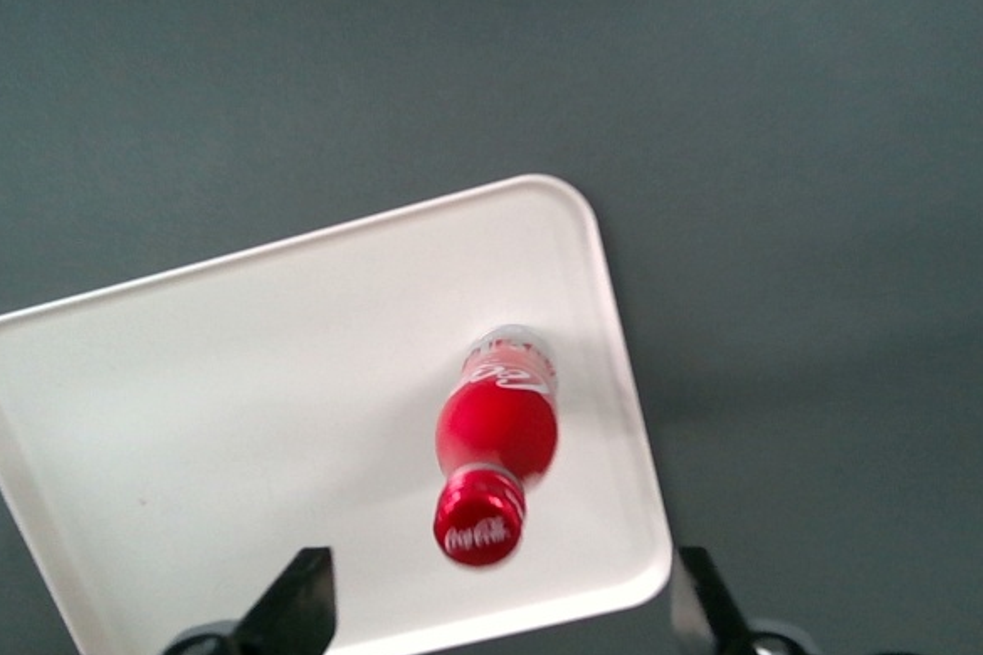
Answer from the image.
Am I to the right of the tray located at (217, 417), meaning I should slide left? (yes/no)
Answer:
yes
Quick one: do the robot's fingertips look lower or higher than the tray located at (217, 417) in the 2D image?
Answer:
lower
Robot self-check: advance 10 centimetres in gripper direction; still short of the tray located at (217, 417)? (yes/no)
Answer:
yes
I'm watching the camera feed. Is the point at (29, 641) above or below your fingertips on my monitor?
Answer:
below
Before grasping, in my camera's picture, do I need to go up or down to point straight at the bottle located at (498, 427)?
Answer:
up
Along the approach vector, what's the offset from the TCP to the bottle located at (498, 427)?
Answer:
7.0 centimetres
